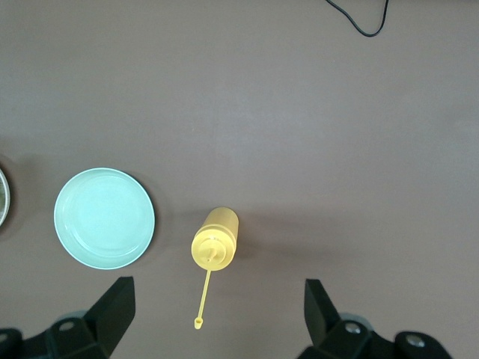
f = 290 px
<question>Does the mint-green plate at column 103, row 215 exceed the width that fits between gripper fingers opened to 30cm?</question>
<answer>no</answer>
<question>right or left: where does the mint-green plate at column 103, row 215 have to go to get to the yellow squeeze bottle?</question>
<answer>right</answer>
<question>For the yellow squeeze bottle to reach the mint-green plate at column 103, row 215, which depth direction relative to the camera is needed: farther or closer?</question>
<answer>farther</answer>
